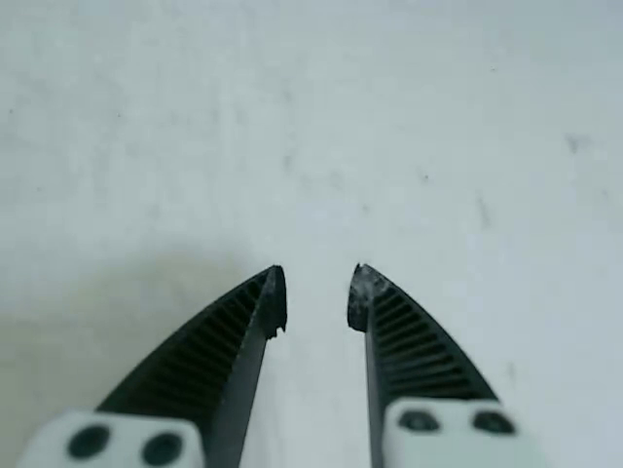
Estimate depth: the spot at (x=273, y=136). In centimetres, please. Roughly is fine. 18
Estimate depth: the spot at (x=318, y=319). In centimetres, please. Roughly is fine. 18
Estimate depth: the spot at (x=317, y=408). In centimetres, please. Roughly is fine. 17
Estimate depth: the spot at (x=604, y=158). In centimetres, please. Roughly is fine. 25
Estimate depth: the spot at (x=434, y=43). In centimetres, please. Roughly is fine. 23
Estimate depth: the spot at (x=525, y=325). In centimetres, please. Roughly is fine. 21
